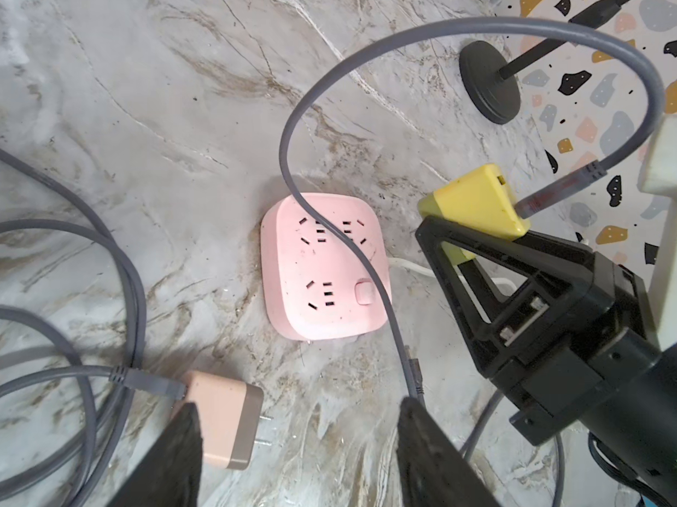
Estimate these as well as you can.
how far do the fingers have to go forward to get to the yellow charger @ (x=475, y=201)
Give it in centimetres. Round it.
12 cm.
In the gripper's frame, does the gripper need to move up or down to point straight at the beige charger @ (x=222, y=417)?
Down.
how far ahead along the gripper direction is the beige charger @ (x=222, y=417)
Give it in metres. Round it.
0.07 m.
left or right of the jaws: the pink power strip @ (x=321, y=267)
Right.
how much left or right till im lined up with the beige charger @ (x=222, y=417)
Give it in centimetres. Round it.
Left by 4 cm.
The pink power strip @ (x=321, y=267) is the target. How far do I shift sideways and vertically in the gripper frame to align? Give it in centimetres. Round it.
Right by 2 cm, down by 6 cm.
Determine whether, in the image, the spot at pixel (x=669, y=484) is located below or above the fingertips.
Below.
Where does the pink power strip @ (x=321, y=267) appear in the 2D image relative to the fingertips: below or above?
Above.
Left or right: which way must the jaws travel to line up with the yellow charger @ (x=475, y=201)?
Right.
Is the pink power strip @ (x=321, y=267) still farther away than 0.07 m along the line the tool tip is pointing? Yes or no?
Yes.
